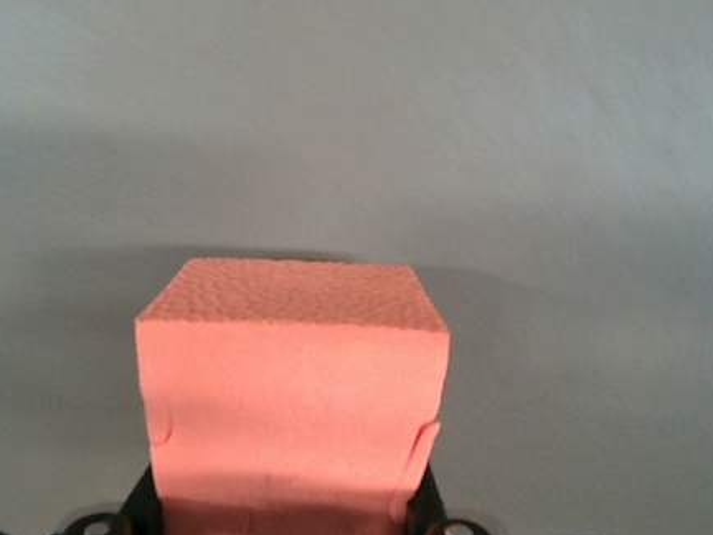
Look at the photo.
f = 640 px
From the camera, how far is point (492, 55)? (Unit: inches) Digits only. 8
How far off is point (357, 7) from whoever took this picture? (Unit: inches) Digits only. 7
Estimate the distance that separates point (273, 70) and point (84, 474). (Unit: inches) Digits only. 6
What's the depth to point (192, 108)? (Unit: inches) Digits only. 8
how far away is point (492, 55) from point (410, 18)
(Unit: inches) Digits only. 1
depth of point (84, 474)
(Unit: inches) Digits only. 8
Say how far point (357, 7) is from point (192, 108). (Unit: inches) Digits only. 2
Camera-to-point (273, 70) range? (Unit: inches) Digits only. 8
